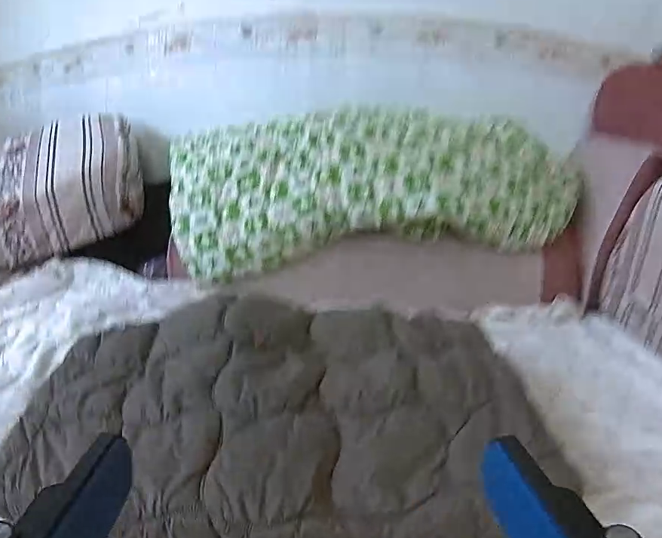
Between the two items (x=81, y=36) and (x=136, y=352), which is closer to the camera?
(x=136, y=352)

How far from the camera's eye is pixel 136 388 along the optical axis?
1.343ft

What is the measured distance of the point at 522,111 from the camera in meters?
1.026

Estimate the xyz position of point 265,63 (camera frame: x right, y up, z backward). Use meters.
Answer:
(-0.149, 0.486, -1.011)

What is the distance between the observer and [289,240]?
0.778 metres

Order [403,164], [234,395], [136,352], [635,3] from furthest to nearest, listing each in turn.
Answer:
[635,3] > [403,164] > [136,352] > [234,395]

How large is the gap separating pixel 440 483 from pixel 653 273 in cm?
60.9

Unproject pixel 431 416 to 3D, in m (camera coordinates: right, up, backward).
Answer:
(0.091, -0.130, -0.393)

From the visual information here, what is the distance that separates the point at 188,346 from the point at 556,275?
0.703 meters

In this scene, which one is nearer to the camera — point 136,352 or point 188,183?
point 136,352

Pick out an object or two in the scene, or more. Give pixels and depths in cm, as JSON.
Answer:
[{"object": "folded brown quilted jacket", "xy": [270, 435], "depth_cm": 35.4}]

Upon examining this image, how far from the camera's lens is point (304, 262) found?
0.813 m

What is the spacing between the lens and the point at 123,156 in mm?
839

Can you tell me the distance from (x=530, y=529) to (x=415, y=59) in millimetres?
1081

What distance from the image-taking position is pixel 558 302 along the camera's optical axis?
2.625 ft

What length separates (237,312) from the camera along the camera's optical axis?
1.611ft

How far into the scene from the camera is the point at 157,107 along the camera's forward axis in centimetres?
104.3

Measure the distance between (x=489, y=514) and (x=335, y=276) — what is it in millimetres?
552
